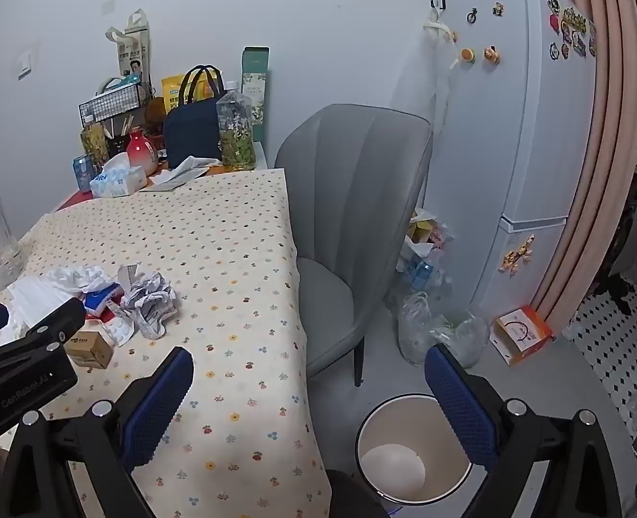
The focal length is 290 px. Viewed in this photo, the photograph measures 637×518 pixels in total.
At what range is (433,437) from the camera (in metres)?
0.567

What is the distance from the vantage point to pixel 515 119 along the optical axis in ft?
2.246

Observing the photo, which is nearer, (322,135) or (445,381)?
(445,381)

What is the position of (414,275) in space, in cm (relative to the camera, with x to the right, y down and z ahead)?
(37.0, 6.3, 109.3)

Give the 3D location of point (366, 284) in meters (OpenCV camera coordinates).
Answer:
(0.108, 0.057, 0.662)

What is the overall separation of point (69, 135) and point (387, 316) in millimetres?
1618

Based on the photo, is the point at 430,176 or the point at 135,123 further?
the point at 430,176

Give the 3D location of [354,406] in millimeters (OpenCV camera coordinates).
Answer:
(130, 517, 932)

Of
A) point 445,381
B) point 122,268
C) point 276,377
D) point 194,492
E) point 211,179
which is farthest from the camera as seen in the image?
point 211,179

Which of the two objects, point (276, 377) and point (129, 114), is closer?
point (276, 377)

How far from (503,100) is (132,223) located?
1.076 metres

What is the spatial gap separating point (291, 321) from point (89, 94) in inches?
46.79

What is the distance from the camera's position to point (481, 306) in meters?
1.029

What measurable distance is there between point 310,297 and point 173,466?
1.987ft

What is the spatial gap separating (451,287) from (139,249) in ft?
3.803

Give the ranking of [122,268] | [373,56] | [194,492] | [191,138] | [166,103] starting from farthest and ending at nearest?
[373,56] > [166,103] > [191,138] > [122,268] > [194,492]

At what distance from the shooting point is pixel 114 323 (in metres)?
0.278

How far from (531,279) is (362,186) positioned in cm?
94.1

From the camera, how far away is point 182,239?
16.92 inches

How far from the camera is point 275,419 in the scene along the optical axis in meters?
0.208

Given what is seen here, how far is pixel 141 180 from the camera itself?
63.1 cm

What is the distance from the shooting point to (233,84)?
591 mm

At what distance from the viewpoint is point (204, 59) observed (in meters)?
0.826
